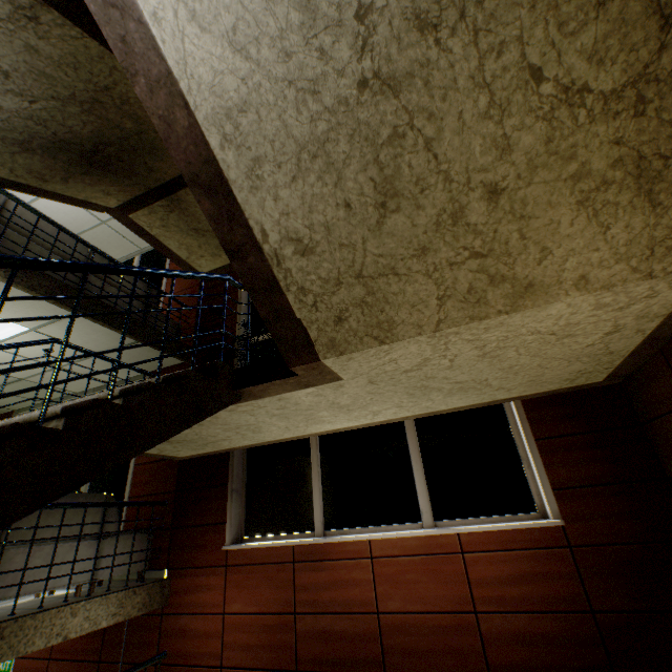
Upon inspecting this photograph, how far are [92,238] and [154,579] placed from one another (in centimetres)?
728

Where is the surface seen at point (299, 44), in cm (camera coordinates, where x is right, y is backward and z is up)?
(-16, -146, 127)

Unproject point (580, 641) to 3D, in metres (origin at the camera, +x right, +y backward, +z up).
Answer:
(2.16, -2.97, -2.70)

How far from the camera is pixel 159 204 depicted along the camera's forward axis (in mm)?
5207

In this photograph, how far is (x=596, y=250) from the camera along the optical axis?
5.75 feet

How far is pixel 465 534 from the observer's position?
141 inches

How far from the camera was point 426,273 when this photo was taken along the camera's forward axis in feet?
6.35

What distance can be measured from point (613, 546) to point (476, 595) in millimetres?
1365

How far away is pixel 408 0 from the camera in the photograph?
134 cm

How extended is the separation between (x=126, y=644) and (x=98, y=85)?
21.6ft

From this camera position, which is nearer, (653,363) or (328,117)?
(328,117)

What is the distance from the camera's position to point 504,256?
72.0 inches

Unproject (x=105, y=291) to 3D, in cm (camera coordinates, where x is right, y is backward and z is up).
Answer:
(-349, -509, 68)

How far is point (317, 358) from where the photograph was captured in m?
2.35

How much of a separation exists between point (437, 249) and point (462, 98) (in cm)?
68

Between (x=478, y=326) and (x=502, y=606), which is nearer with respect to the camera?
(x=478, y=326)

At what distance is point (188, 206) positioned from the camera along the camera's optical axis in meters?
5.29

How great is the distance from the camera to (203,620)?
4.26 m

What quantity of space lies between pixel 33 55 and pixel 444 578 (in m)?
5.89

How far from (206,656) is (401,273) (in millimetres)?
5138

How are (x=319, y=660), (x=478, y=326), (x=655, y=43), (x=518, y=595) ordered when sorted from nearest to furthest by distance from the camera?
(x=655, y=43), (x=478, y=326), (x=518, y=595), (x=319, y=660)

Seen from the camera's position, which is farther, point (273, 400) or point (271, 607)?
point (271, 607)

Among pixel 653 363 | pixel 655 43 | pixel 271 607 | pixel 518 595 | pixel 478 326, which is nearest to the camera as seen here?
pixel 655 43
